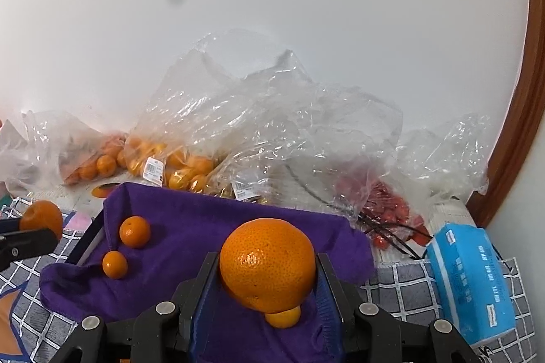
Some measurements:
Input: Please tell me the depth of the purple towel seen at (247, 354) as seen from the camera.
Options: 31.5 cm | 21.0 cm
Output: 21.0 cm
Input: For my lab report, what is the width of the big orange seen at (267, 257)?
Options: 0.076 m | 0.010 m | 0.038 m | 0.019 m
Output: 0.038 m
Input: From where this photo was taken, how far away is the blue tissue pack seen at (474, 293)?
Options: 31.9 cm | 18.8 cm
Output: 18.8 cm
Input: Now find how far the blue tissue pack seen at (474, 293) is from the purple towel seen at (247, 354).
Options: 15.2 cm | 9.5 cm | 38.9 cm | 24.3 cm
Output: 24.3 cm
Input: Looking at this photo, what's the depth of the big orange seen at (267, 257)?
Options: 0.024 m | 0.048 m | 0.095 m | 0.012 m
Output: 0.095 m
